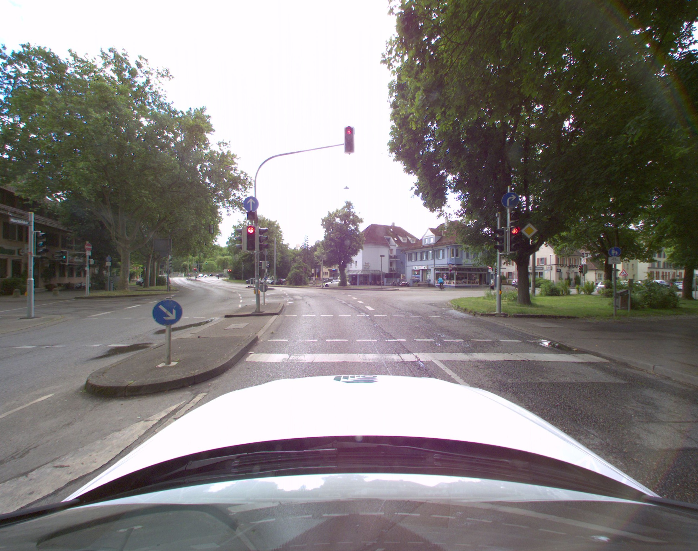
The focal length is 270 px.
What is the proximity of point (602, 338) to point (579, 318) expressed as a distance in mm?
4847

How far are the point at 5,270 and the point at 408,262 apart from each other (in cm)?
5147

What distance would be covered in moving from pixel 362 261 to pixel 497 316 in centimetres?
4663

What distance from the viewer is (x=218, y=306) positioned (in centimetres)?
1419

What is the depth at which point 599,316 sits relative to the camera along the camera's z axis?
1076 centimetres

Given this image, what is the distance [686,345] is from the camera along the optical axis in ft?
19.1

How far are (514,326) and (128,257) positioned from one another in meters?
28.7

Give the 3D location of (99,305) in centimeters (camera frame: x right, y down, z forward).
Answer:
(-1506, 175, 1618)

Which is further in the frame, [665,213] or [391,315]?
[665,213]

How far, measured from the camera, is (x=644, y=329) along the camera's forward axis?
8005 millimetres

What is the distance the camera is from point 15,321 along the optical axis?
9848 millimetres

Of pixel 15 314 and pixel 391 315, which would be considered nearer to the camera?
pixel 391 315

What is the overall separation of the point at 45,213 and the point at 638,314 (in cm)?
4846

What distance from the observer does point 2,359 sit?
5.27 m

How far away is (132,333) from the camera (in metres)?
7.45

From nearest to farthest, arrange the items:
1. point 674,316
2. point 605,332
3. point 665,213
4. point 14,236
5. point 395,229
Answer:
point 605,332 < point 674,316 < point 665,213 < point 14,236 < point 395,229

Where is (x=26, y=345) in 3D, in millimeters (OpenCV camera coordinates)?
(-7743, 1654, 6467)

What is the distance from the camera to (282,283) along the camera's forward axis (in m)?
53.4

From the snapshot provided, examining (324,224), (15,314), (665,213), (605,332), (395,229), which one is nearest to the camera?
(605,332)

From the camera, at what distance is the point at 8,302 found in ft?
57.7

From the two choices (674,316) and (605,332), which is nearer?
(605,332)

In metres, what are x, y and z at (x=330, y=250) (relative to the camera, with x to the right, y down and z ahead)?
(-2.74, -3.55, 38.88)

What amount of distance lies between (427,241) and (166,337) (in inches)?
1847
